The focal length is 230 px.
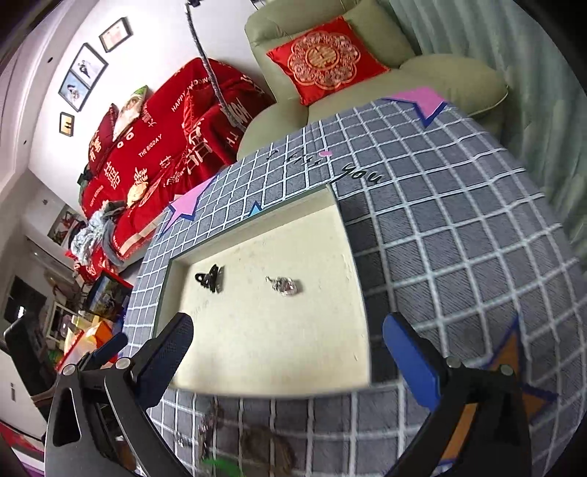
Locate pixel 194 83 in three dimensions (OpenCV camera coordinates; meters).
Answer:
(-0.609, -1.100, 1.082)

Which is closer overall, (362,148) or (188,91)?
(362,148)

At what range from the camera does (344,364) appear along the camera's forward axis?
171 mm

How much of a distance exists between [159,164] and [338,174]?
1.700 metres

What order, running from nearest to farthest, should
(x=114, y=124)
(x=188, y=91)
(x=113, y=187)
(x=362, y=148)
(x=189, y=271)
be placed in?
(x=362, y=148) → (x=189, y=271) → (x=188, y=91) → (x=114, y=124) → (x=113, y=187)

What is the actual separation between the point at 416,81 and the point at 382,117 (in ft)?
1.487

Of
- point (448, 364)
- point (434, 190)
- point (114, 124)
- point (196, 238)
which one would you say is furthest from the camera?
point (114, 124)

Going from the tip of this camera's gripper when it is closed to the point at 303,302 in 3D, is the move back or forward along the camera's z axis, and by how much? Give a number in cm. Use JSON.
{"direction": "forward", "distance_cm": 9.4}

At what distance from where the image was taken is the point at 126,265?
1.596 m

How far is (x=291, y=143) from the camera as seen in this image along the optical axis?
41.7 cm

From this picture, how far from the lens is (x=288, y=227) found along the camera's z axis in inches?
11.44

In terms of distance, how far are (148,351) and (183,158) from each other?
135.7 centimetres

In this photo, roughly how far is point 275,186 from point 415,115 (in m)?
0.277

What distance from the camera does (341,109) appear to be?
0.623 meters

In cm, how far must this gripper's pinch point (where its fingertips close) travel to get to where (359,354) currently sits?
8.8

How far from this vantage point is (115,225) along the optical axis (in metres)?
1.447

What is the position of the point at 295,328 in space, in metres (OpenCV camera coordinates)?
(0.008, 0.076, 0.212)

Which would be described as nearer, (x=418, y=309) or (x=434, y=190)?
(x=418, y=309)

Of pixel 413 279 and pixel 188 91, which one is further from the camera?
pixel 188 91

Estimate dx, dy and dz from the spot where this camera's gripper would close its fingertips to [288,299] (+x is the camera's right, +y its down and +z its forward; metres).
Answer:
(0.000, 0.015, 0.105)

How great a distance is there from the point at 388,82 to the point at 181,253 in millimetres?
834

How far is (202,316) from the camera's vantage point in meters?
0.286

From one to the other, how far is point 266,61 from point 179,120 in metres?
0.789

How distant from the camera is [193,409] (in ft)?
0.705

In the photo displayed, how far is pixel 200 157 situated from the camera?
0.868m

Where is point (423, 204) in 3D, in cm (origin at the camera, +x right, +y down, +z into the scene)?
(14.7, -5.0, 20.8)

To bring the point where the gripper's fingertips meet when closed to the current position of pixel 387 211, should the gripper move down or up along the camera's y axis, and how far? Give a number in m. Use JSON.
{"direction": "up", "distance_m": 0.079}
